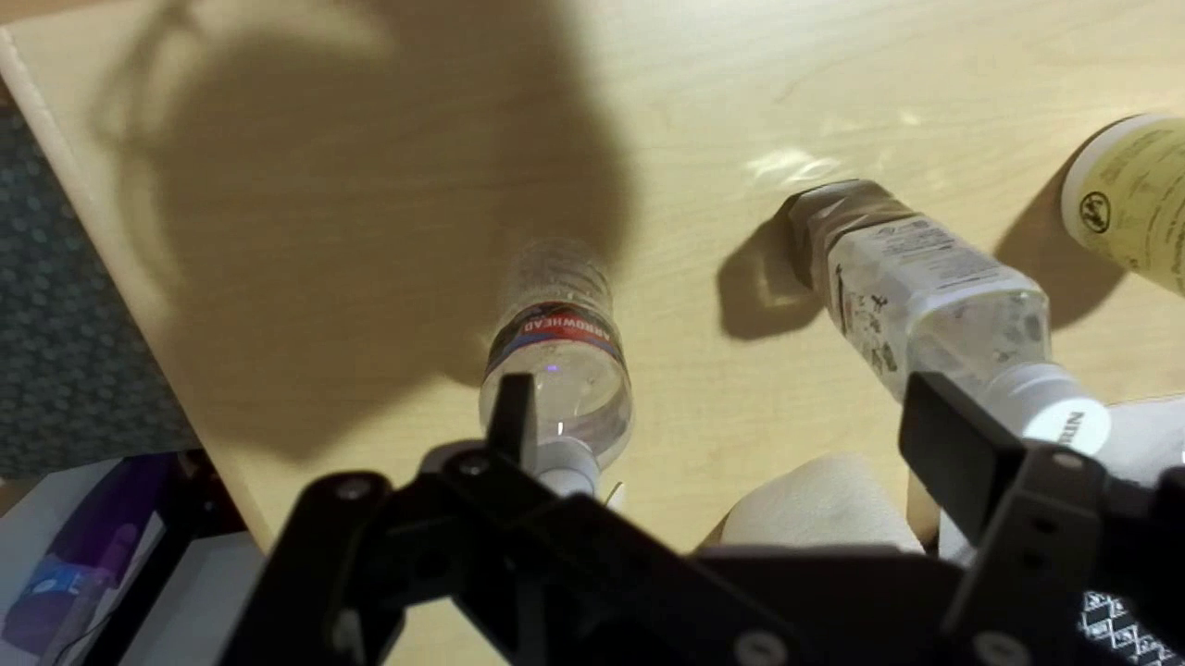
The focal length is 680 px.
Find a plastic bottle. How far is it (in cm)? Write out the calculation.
Position in the image: (557, 340)
Opposite edges: (492, 349), (628, 382)
Size in the image = √((628 - 492)² + (382 - 349)²) = 140 px
Actual size ≈ 6.1 cm
Depth = focal length × actual size / size in the image = 680 × 6.1 / 140 = 29.6 cm
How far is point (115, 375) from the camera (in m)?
0.746
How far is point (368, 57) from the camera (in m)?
0.357
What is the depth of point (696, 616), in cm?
7.4
